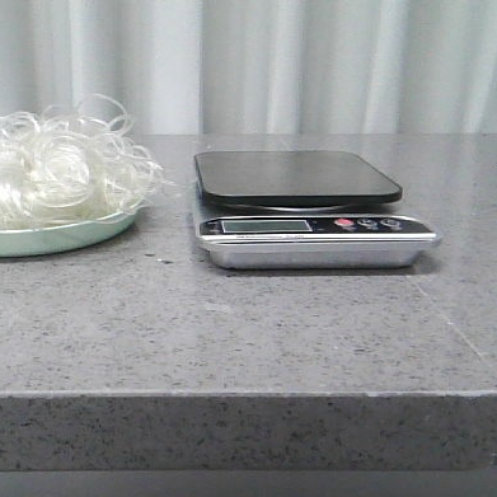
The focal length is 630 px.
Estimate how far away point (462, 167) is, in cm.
87.0
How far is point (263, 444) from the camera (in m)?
0.27
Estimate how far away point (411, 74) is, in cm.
89.4
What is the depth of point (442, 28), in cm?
86.4
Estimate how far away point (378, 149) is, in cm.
85.2
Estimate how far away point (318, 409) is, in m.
0.26
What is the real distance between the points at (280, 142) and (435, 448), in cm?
64.4
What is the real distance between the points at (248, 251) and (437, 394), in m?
0.14
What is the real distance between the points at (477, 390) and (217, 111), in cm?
72.6
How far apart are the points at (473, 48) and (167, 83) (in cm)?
41.0
